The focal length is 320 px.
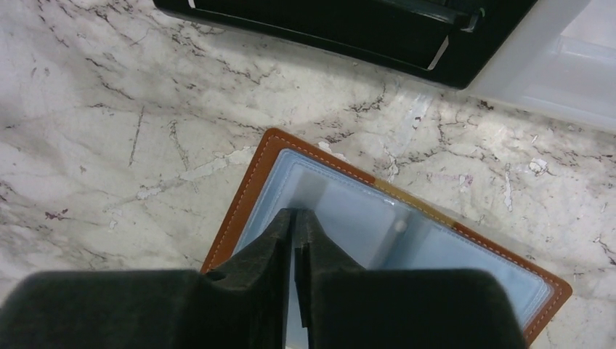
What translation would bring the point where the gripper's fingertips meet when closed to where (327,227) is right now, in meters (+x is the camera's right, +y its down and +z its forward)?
(0.015, 0.007, 0.009)

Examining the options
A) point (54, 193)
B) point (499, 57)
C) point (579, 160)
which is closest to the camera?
point (499, 57)

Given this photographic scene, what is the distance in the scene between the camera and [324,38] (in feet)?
0.370

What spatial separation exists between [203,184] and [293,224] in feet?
0.202

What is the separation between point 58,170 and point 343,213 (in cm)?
15.5

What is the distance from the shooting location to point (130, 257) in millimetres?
176

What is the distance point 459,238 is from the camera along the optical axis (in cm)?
15.5

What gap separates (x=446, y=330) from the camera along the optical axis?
3.0cm

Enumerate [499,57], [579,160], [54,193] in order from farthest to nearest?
[54,193], [579,160], [499,57]

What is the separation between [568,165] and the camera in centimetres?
14.6

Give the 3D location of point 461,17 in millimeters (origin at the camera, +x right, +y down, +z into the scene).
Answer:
(46, -48, 94)

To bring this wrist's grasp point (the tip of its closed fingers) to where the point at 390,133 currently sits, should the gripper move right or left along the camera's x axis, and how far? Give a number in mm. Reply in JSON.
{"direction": "right", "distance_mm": 45}

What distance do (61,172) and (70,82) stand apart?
0.160 feet

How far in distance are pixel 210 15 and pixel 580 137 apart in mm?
169

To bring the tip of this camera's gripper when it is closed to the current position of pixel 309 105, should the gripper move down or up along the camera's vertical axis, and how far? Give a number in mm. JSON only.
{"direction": "up", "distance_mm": 52}

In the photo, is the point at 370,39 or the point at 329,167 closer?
the point at 370,39

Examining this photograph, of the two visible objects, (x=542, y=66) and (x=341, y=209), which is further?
(x=341, y=209)

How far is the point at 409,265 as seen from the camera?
15.8cm

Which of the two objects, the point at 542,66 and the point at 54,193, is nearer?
the point at 542,66

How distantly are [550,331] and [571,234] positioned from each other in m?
0.055

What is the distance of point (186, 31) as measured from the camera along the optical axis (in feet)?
0.485

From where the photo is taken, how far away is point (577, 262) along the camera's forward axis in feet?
0.510

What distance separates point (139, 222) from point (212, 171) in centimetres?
5.2

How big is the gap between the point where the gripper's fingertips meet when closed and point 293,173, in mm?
21

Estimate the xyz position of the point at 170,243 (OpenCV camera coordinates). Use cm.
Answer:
(-7.7, 3.7, 17.2)

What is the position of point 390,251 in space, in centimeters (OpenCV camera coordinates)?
(4.0, 3.8, 15.9)

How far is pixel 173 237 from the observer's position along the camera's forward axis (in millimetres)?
171
